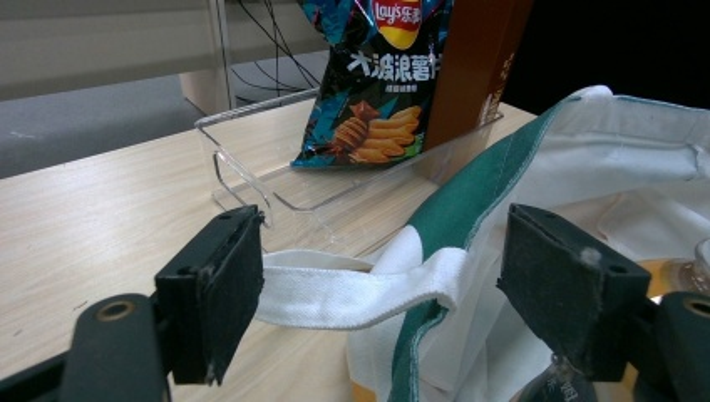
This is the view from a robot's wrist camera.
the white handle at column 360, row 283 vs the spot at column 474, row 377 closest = The white handle at column 360, row 283.
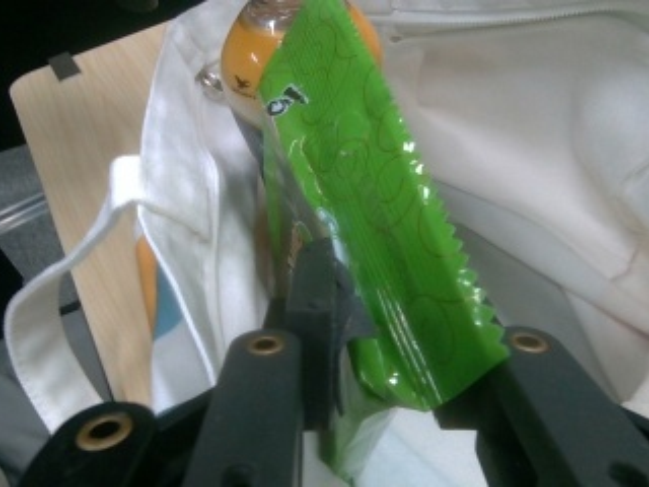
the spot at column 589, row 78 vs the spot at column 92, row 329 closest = The spot at column 589, row 78.
